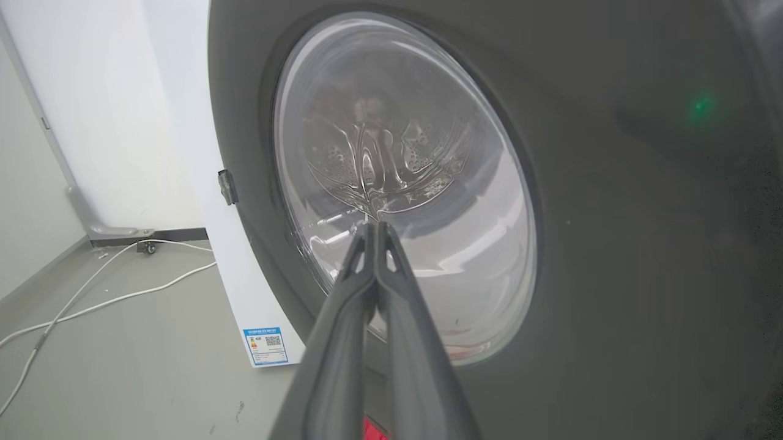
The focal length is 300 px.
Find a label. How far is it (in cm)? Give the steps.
Pixel: (265, 338)
Opposite edges: (250, 350), (282, 341)
Span in pixels = √((282 - 250)² + (350 - 341)²) = 33 px
Real span ≈ 6.9 cm
Depth = focal length × real span / span in pixels = 300 × 6.9 / 33 = 62.7 cm
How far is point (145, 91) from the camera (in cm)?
85.6
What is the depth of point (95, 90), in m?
0.83
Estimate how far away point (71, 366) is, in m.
0.66
